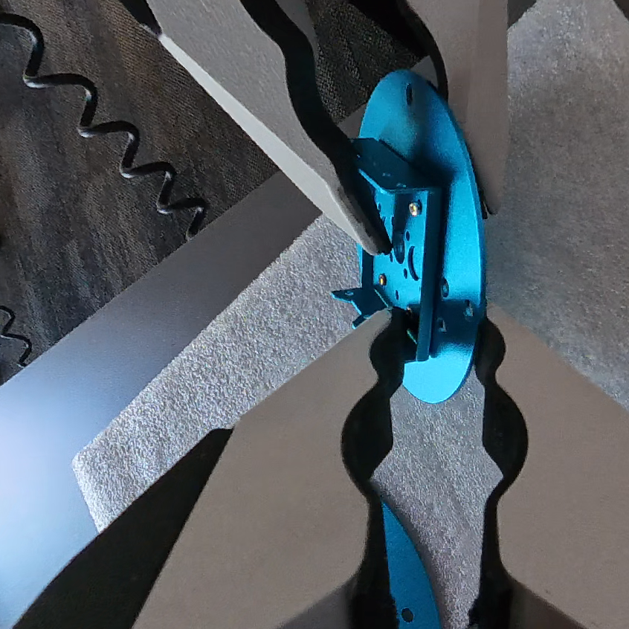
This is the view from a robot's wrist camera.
the disc located at 457,269 depth estimate (cm): 12.7
estimated 3D distance, the disc located at 457,269 to the spot at 297,438 (cm): 5.5
measured distance the spot at 268,585 to the spot at 213,444 (cm): 2.9
the spot at 213,444 depth value (cm): 9.6
closer one (the spot at 535,11, the spot at 297,438): spot at 297,438
nearest to cam (the spot at 366,82|the spot at 268,585): spot at 268,585
farther one between the spot at 485,92 and the spot at 393,208: spot at 393,208
Distance (the spot at 393,208, the spot at 535,11) (cm): 7.0
